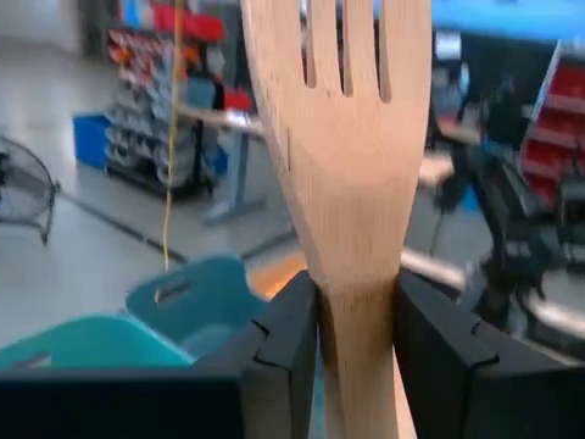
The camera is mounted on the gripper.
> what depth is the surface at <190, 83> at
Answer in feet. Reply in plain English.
The surface at <190, 83> sits about 9 ft away.
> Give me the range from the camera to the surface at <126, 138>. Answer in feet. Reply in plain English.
Roughly 11 ft from the viewpoint.
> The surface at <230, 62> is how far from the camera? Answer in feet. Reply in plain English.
It's about 9 ft away.
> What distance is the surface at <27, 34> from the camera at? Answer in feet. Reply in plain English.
Maybe 16 ft.
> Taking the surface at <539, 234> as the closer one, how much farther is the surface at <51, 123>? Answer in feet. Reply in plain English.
Approximately 12 ft.
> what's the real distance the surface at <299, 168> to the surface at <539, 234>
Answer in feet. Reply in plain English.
approx 2 ft
